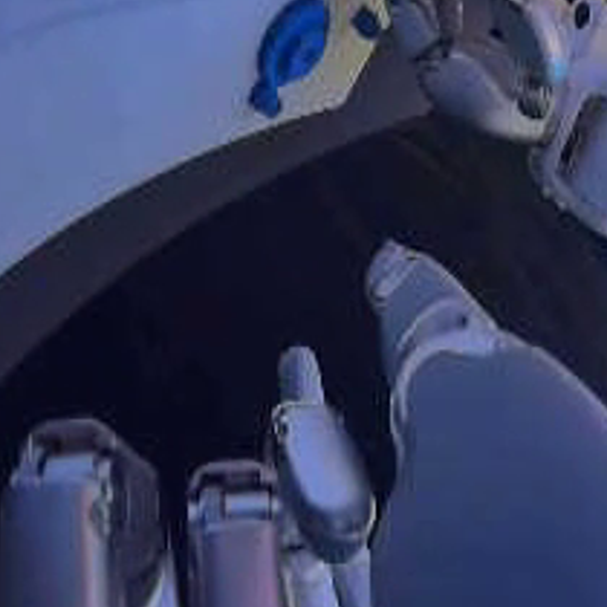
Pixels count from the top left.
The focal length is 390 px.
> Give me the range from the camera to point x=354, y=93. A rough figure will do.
Its depth is about 46 cm.
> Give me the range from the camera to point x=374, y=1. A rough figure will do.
Its depth is about 32 cm.
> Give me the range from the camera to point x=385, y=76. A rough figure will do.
Its depth is about 49 cm.
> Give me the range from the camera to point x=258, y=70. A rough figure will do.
Its depth is about 27 cm.
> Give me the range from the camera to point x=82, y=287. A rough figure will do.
Its depth is about 28 cm.
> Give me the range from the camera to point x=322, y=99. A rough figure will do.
Its depth is about 40 cm.
